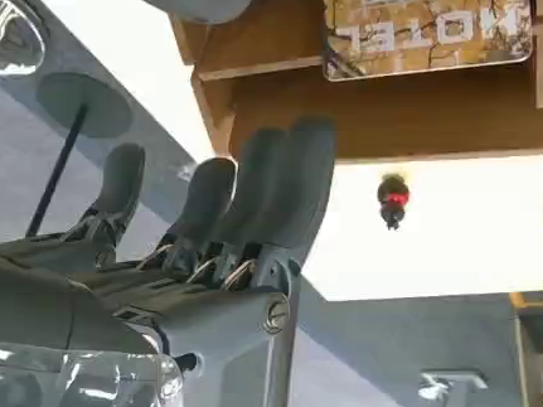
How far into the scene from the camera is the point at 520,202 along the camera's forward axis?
0.417m

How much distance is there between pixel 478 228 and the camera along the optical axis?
452 millimetres

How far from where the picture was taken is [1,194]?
1989 millimetres

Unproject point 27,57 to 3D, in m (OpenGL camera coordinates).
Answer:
(-0.660, 0.394, -1.420)

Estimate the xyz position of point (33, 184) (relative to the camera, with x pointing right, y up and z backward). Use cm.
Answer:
(-84.9, 6.7, -190.2)

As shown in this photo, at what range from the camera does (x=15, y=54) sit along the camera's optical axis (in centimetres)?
142.0

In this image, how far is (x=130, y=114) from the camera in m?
1.548

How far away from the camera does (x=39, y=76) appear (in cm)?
145.2

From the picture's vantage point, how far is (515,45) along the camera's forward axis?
0.503 ft

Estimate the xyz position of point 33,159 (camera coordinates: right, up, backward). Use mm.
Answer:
(-794, 147, -1774)

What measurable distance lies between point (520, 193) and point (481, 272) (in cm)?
13.2

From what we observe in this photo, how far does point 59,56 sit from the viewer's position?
4.546ft

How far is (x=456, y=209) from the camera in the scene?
432 millimetres

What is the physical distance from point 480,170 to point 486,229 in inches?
3.30
